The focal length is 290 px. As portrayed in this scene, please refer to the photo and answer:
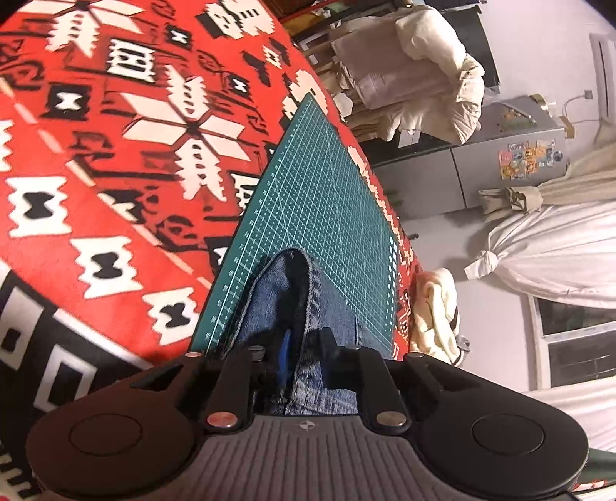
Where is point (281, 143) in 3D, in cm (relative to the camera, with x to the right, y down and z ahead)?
(-2.2, -10.8, 23.1)

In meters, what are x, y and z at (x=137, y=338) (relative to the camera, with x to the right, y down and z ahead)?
(-0.079, 0.032, 0.114)

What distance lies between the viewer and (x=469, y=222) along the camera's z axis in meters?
1.75

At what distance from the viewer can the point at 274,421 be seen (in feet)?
0.20

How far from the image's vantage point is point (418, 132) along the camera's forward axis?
1.49 metres

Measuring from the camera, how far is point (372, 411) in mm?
64

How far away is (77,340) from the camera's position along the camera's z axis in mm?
89

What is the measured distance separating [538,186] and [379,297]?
5.790ft

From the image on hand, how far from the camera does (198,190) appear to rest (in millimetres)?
156

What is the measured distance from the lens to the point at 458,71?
1.971 ft

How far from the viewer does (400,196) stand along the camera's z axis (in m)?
1.83

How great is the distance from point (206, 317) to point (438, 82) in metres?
0.98

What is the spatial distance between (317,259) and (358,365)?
0.16 metres

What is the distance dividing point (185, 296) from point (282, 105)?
0.670 ft

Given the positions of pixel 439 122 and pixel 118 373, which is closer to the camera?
pixel 118 373

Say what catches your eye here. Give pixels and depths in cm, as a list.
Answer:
- grey cabinet [500,165]: 138.3 cm
- green cutting mat [319,185]: 27.7 cm
- red patterned blanket [96,153]: 10.2 cm
